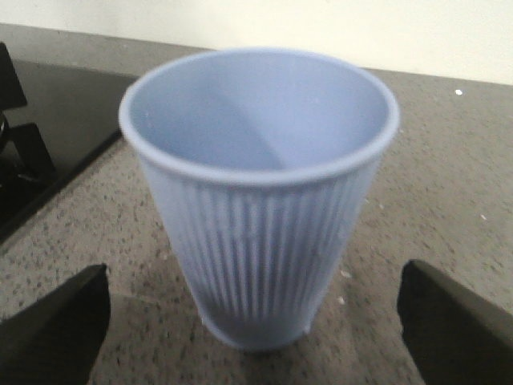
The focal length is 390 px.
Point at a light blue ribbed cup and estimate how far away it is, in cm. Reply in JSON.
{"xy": [260, 143], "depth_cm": 16.5}
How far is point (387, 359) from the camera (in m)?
0.166
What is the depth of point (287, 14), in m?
0.392
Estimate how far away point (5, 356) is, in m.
0.064
